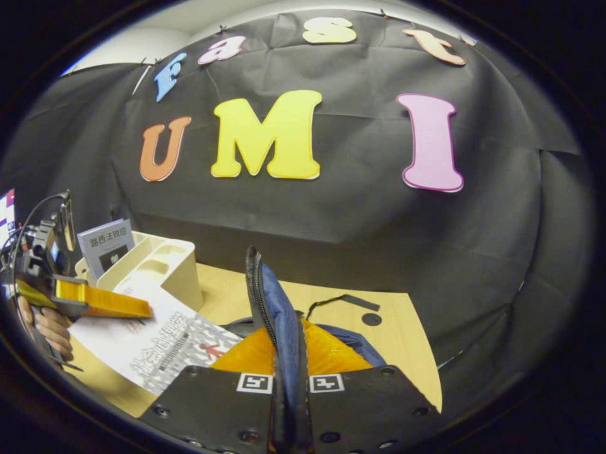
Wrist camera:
camera depth of the spot at pixel (276,112)	20.3 inches
the spot at pixel (447,286) z-depth	19.1 inches
the spot at pixel (136,148) depth estimate	26.7 inches
the spot at pixel (358,145) range from camera	18.6 inches
farthest of the spot at pixel (206,171) and the spot at pixel (266,328)	the spot at pixel (206,171)
camera-to-spot at pixel (257,349) distance	3.6 inches
